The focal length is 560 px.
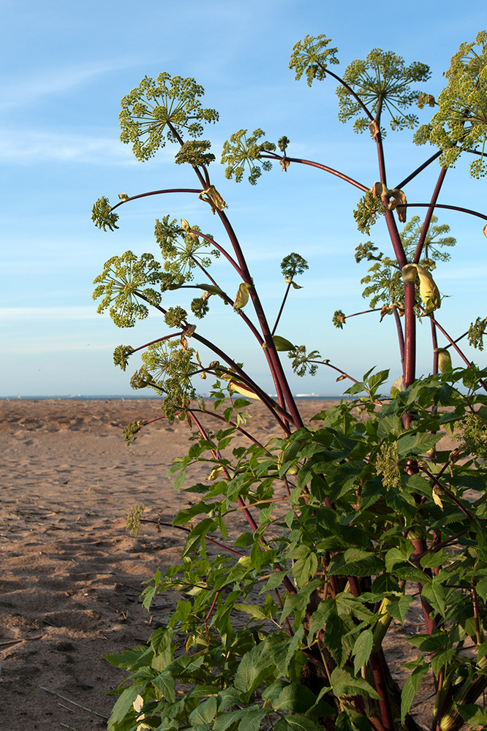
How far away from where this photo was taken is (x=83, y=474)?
29.3ft

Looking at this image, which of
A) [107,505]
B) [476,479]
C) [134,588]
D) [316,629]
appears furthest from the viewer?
[107,505]

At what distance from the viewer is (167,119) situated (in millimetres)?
1692

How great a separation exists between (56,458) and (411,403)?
33.0 feet

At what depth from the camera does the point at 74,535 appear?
498cm

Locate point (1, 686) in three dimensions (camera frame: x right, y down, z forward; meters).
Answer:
(-1.09, 1.44, 2.53)

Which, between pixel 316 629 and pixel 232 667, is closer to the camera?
pixel 316 629

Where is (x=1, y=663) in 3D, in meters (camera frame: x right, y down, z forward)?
(-1.16, 1.42, 2.69)

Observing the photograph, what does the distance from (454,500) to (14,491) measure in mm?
6742

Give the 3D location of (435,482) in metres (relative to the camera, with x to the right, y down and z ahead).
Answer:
(0.47, 0.29, 1.38)

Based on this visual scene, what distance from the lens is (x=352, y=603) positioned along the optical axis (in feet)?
4.41

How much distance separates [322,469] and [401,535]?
1.00 feet

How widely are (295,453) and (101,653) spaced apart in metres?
2.22

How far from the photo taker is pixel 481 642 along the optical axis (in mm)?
1595

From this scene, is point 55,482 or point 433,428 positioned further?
point 55,482

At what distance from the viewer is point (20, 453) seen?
10719 mm

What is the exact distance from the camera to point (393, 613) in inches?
46.7

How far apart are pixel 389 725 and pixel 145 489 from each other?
6.54 m

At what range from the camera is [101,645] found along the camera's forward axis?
2996 millimetres

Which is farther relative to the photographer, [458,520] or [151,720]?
[151,720]

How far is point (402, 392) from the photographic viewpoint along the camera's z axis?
57.0 inches

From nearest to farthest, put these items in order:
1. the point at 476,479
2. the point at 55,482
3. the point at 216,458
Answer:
the point at 476,479 < the point at 216,458 < the point at 55,482

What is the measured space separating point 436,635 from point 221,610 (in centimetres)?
58
